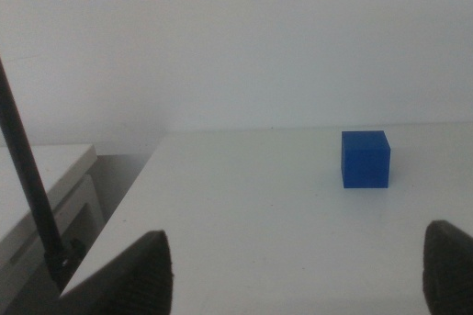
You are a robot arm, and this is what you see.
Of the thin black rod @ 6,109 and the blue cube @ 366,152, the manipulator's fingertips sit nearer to the blue cube.
